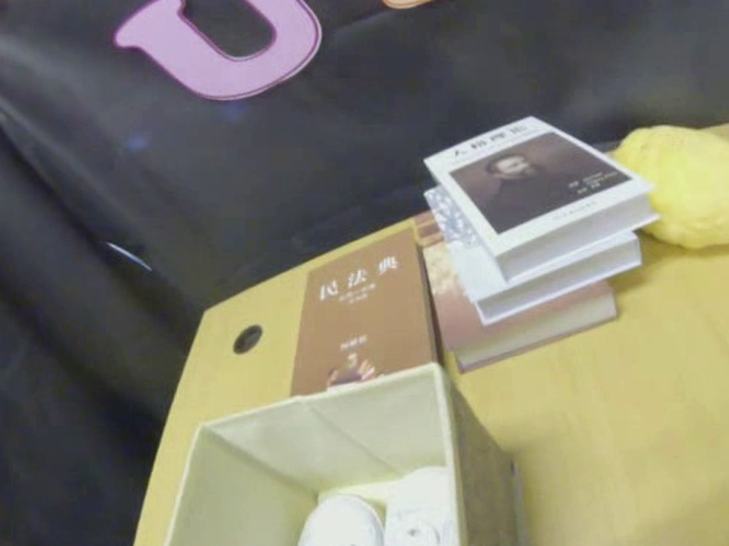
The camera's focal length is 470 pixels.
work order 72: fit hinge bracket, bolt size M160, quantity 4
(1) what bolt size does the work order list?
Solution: M160
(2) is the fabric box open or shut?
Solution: it's open at the top, with white items visible inside.
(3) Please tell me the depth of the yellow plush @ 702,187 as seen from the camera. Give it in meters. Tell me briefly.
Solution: Close to 0.376 m.
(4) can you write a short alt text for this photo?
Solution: books, an open fabric box and a lumpy yellow object sit on a wooden table in front of a black cloth backdrop.
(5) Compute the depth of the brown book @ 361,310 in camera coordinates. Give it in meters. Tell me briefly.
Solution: Roughly 0.561 m from the viewpoint.
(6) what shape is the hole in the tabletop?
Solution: it's round.
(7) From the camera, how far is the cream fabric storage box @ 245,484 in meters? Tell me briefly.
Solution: Looks like 0.330 m.
